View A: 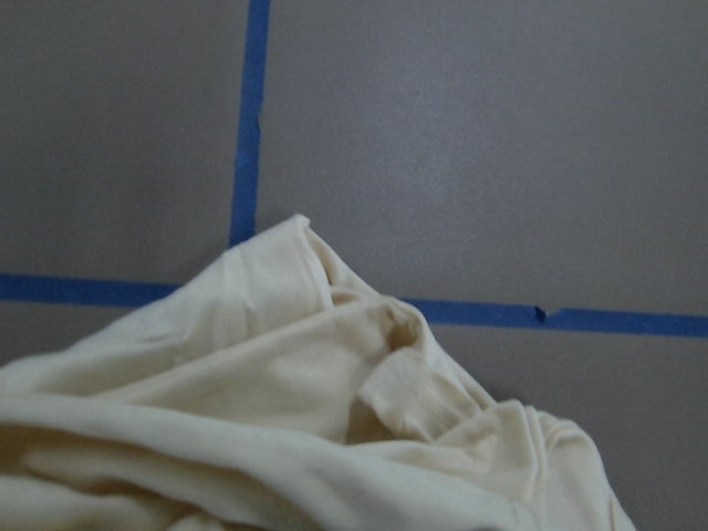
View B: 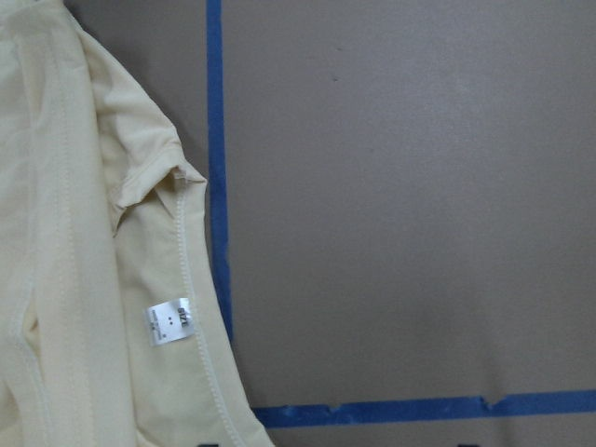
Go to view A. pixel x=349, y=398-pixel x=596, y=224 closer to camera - pixel x=349, y=398
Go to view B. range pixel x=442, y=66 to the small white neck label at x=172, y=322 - 212 mm
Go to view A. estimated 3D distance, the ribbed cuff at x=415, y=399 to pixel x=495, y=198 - 102 mm
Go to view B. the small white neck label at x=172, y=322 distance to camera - 230 mm
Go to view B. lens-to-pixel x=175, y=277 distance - 237 mm
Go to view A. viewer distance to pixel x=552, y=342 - 216 mm
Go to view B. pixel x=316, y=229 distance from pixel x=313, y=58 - 108 mm
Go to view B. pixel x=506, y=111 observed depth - 243 mm
